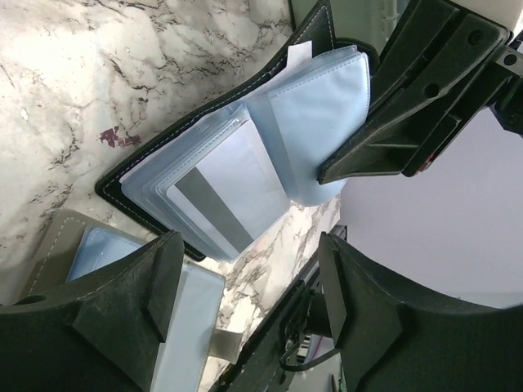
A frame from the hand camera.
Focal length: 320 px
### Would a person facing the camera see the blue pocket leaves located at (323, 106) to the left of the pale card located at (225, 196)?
Yes.

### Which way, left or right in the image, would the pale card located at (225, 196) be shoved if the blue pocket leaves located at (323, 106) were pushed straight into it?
Left.

